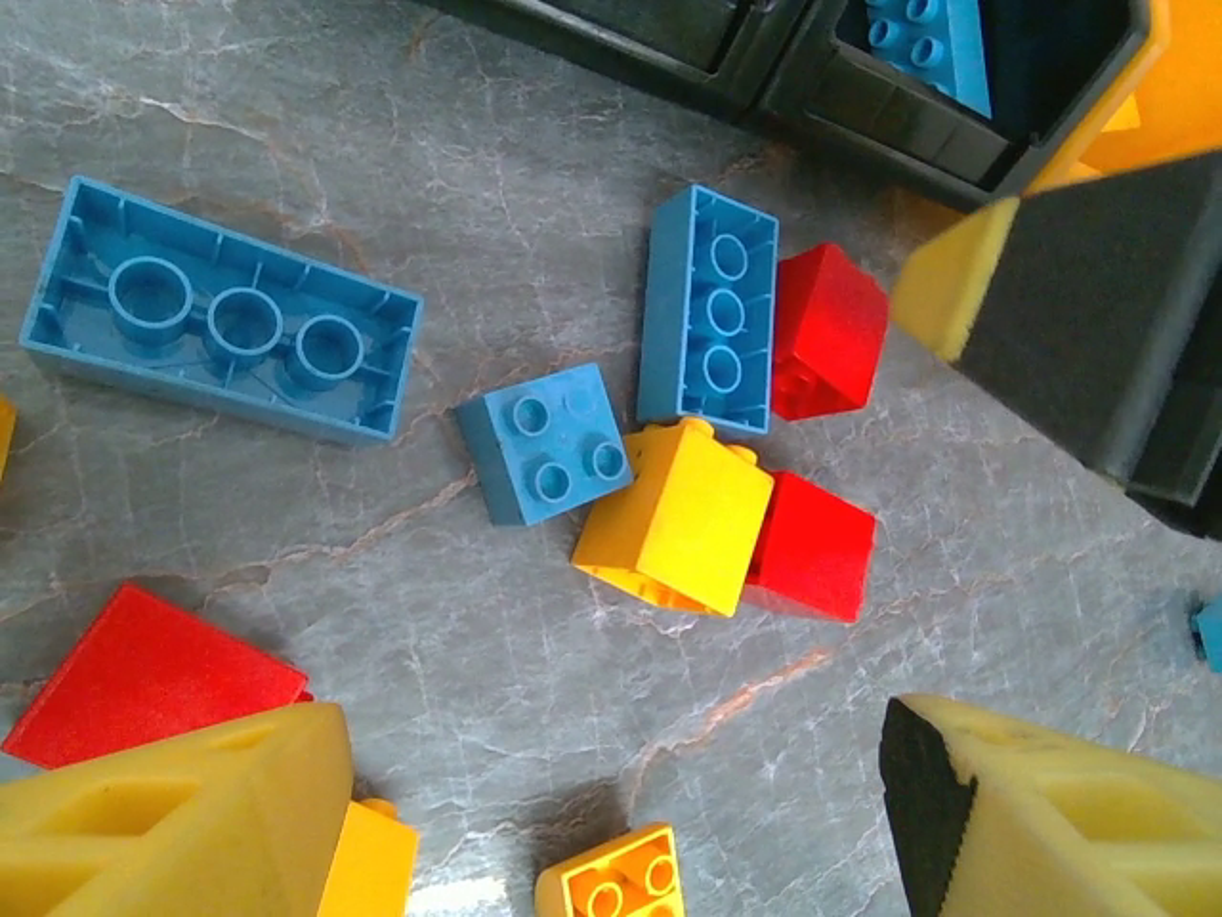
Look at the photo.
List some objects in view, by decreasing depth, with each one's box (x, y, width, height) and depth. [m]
blue toy brick: [1191, 598, 31, 76]; 0.377 m
yellow toy brick: [1102, 96, 40, 38]; 0.318 m
red toy brick: [771, 245, 117, 175]; 0.213 m
blue toy brick: [638, 185, 141, 249]; 0.206 m
red toy brick: [743, 472, 133, 151]; 0.203 m
black plastic bin: [430, 0, 721, 206]; 0.200 m
yellow toy brick: [571, 418, 202, 199]; 0.180 m
yellow toy brick: [535, 823, 150, 94]; 0.178 m
blue toy brick: [456, 363, 176, 162]; 0.176 m
yellow toy brick: [317, 799, 101, 118]; 0.148 m
blue toy brick: [19, 178, 403, 267]; 0.138 m
red toy brick: [2, 585, 305, 183]; 0.134 m

